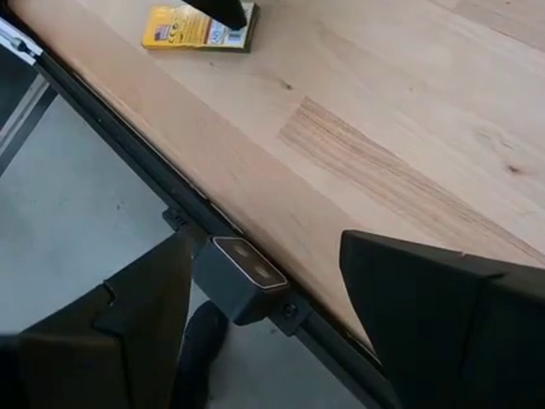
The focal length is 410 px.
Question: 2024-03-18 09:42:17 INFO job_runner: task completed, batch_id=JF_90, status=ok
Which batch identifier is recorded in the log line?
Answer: JF_90

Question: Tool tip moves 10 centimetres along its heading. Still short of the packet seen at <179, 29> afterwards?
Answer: Yes.

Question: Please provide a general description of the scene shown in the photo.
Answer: The photo looks down on the edge of a work surface with visible grain and knots, on which a small, mostly yellow packet lies near the top. A dark box-shaped unit is mounted along the edge, and a grey floor is visible below. Dark gripper jaws frame the lower part of the view.

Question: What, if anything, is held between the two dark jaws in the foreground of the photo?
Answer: Nothing is held between the two jaws.

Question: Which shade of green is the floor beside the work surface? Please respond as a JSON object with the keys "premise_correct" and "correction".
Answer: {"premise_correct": false, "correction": "The floor is grey, not green."}

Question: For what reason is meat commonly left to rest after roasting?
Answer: Resting helps the meat retain its juices when it is carved.

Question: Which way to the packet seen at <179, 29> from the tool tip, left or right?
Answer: Left.

